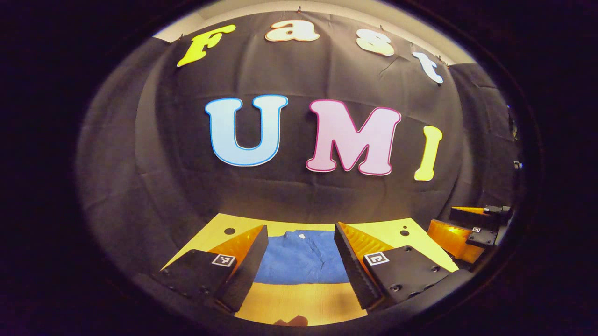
Measured from the camera, pixel column 331, row 97 is thirty-eight centimetres away.
From where the picture was taken, pixel column 270, row 153 is about forty-five centimetres away.
Checking pixel column 196, row 261 against pixel column 363, row 66, the one with less depth is pixel column 196, row 261.
The z-distance from the camera to pixel column 386, row 83 is thirty-four centimetres.
Pixel column 232, row 243 lies at roughly ten centimetres from the camera.
The z-distance from the camera to pixel column 257, row 68 is thirty-three centimetres.
The 3D distance between pixel column 386, row 83 and pixel column 196, row 261 comes to fifty-eight centimetres.
